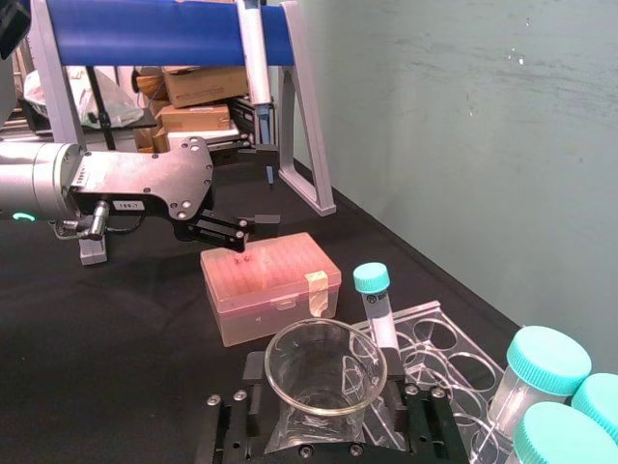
Can you tell how far pixel x=74, y=224 is from the camera?
A. 28.5 centimeters
B. 57.5 centimeters
C. 40.5 centimeters
D. 20.1 centimeters
Answer: A.
Quick one: pixel x=257, y=270 nearer the lens than pixel x=165, y=120?
A. Yes
B. No
Answer: A.
What is the Euclidean distance between pixel x=74, y=224 and pixel x=165, y=120?
A. 309.7 centimeters
B. 146.8 centimeters
C. 653.0 centimeters
Answer: B.
distance camera pixel x=373, y=131
A. 236.4 centimeters
B. 112.8 centimeters
Answer: B.
Pixel x=457, y=182 or pixel x=337, y=146: which one is farther away from the camera?
A. pixel x=337, y=146
B. pixel x=457, y=182
Answer: A.
Looking at this photo, what's the depth of pixel x=195, y=212?
A. 26.1 centimeters
B. 190.3 centimeters
C. 50.6 centimeters
D. 98.1 centimeters
Answer: A.
What's the spatial distance between pixel x=337, y=146 and pixel x=257, y=270?
A. 49.5 centimeters
B. 23.4 centimeters
C. 104.9 centimeters
Answer: C.
